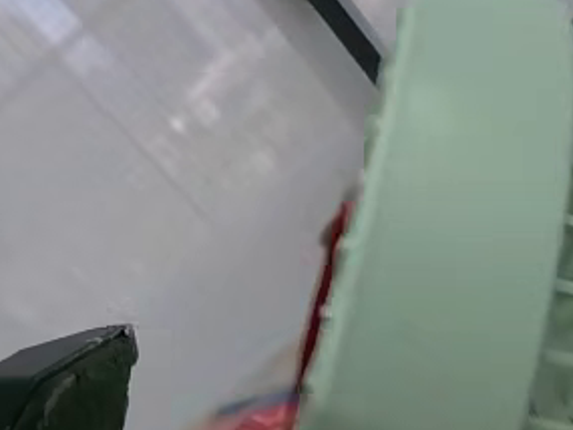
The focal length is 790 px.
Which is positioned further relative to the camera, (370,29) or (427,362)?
(370,29)

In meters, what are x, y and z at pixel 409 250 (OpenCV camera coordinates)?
(0.015, 0.004, 0.096)

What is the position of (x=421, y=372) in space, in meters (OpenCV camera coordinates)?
(0.016, 0.019, 0.093)

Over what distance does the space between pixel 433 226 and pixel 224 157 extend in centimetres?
74.2

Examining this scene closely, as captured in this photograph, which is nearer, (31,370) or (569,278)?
(31,370)

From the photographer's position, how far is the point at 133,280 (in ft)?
2.814

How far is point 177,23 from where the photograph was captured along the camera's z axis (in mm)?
802

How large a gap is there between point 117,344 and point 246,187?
74.8cm

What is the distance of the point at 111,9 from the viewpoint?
79.6 cm

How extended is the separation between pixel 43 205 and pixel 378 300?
2.573ft

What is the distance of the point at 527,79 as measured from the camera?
0.109 meters

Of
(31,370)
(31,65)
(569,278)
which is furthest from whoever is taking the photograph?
(31,65)

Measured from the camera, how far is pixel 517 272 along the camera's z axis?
3.74 inches

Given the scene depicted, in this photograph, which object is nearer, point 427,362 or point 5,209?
point 427,362

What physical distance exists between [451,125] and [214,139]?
73.3 centimetres

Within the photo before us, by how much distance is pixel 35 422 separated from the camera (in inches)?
2.80

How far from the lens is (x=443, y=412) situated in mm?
92

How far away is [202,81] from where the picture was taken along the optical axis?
2.674ft

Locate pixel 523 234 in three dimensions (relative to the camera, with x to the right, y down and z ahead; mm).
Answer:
(30, 2, 97)

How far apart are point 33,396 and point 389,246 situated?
1.76 inches

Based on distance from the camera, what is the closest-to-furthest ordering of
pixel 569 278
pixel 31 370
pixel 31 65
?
pixel 31 370 < pixel 569 278 < pixel 31 65

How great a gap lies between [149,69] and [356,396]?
0.749 metres

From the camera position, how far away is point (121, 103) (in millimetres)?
816
